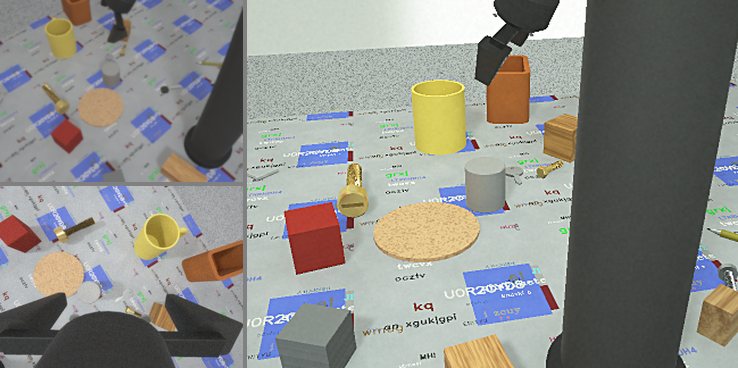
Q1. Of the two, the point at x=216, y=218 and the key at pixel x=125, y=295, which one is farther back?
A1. the point at x=216, y=218

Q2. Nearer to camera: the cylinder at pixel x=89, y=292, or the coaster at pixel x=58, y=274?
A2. the cylinder

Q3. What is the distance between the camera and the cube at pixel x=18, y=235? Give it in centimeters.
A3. 18.9 cm

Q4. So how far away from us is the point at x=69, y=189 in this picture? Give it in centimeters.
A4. 25.0 cm

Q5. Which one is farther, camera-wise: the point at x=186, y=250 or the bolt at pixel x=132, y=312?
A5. the point at x=186, y=250

